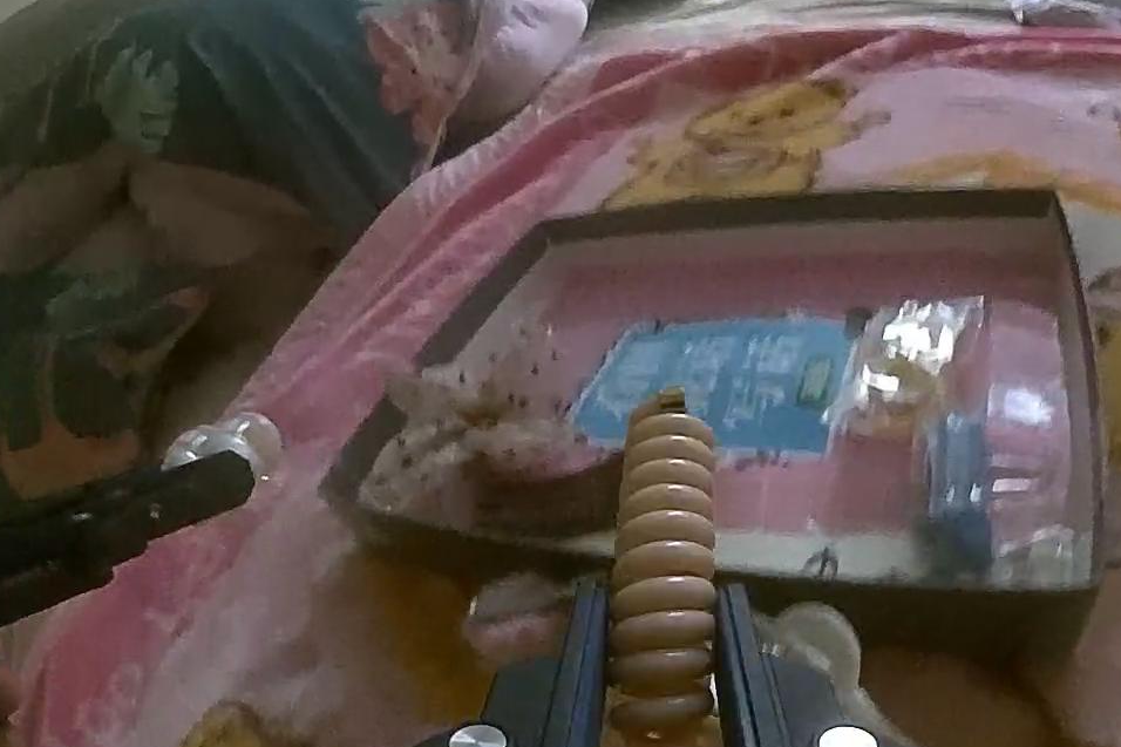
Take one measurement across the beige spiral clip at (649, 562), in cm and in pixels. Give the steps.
Actual span ≈ 1.7 cm
Edge pixels: (614, 562), (714, 564)
Span in the image = √((714 − 614)² + (564 − 562)²) = 100 px
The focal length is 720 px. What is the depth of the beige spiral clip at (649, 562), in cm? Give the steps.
Depth = focal length × actual span / span in the image = 720 × 1.7 / 100 = 12.2 cm
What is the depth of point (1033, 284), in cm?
30.1
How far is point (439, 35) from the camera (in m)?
0.566
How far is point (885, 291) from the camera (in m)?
0.333
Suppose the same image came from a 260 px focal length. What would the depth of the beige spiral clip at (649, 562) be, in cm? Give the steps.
Depth = focal length × actual span / span in the image = 260 × 1.7 / 100 = 4.4 cm
